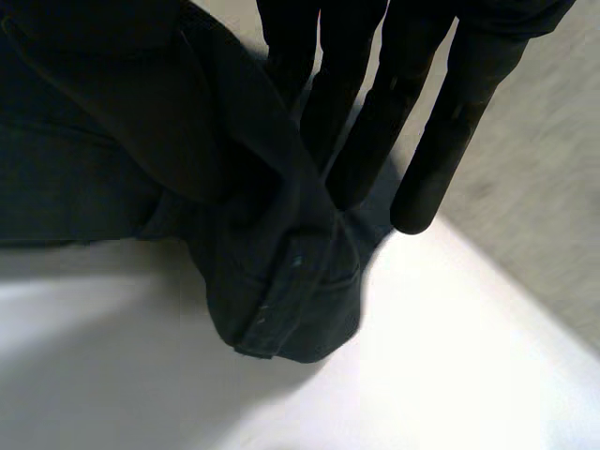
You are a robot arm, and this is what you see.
Find the depth of the point at x=586, y=208. Measure in centimetres. Answer: 49.3 centimeters
Compute the depth of the point at x=561, y=343 in camera coordinates. Measure in centimetres. Answer: 45.4 centimeters
Estimate the camera's range to the point at x=298, y=437. Measure in centimetres. Answer: 14.8 centimeters
